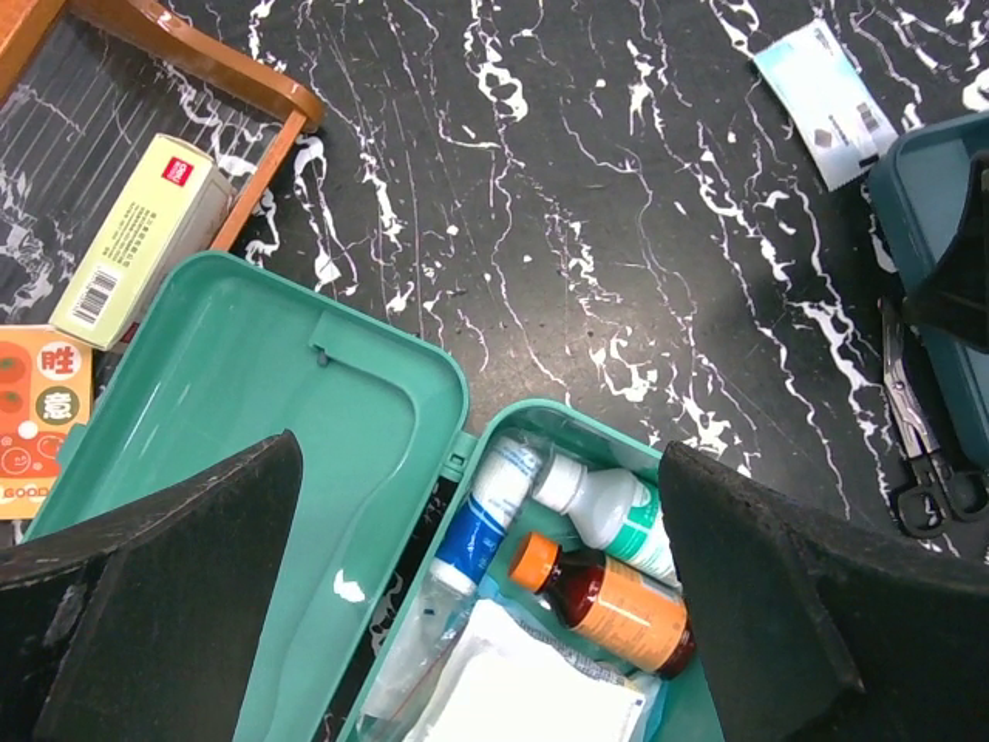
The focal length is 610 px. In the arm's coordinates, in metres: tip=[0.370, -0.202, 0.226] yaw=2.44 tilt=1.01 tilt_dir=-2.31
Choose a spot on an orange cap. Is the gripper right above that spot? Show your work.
Orange cap: pixel (536, 552)
Where the gripper would land: (466, 454)
Gap right in the picture: about 0.040 m
Gap up in the picture: about -0.050 m
Picture right, in the arm's axes = (cos(yaw), sin(yaw)) = (cos(2.44), sin(2.44)) = (-0.764, 0.645)
Picture up, in the arm's axes = (-sin(yaw), cos(yaw)) = (-0.645, -0.764)
Move = gap right * picture right + gap up * picture up = 0.040 * (-0.764, 0.645) + (-0.050) * (-0.645, -0.764) = (0.002, 0.064) m
Goal = tip + move = (0.370, -0.202) + (0.002, 0.064) = (0.372, -0.138) m
Length of the move = sqrt(0.002^2 + 0.064^2) = 0.064 m
Lined up (within 0.02 m)? 0.064 >= 0.02, so no
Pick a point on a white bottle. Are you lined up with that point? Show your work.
White bottle: pixel (612, 509)
Where the gripper would land: (466, 454)
Gap right in the picture: about 0.077 m
Gap up in the picture: about -0.028 m
Picture right, in the arm's axes = (cos(yaw), sin(yaw)) = (cos(2.44), sin(2.44)) = (-0.764, 0.645)
Picture up, in the arm's axes = (-sin(yaw), cos(yaw)) = (-0.645, -0.764)
Move = gap right * picture right + gap up * picture up = 0.077 * (-0.764, 0.645) + (-0.028) * (-0.645, -0.764) = (-0.041, 0.071) m
Goal = tip + move = (0.370, -0.202) + (-0.041, 0.071) = (0.329, -0.131) m
Length of the move = sqrt((-0.041)^2 + 0.071^2) = 0.082 m
Lined up (within 0.02 m)? 0.082 >= 0.02, so no
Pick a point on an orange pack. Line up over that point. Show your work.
Orange pack: pixel (47, 367)
Where the gripper would land: (466, 454)
Gap right in the picture: about -0.232 m
Gap up in the picture: about 0.046 m
Picture right, in the arm's axes = (cos(yaw), sin(yaw)) = (cos(2.44), sin(2.44)) = (-0.764, 0.645)
Picture up, in the arm's axes = (-sin(yaw), cos(yaw)) = (-0.645, -0.764)
Move = gap right * picture right + gap up * picture up = -0.232 * (-0.764, 0.645) + 0.046 * (-0.645, -0.764) = (0.148, -0.185) m
Goal = tip + move = (0.370, -0.202) + (0.148, -0.185) = (0.518, -0.387) m
Length of the move = sqrt(0.148^2 + (-0.185)^2) = 0.237 m
Lined up before the move (within 0.02 m)? 0.237 >= 0.02, so no
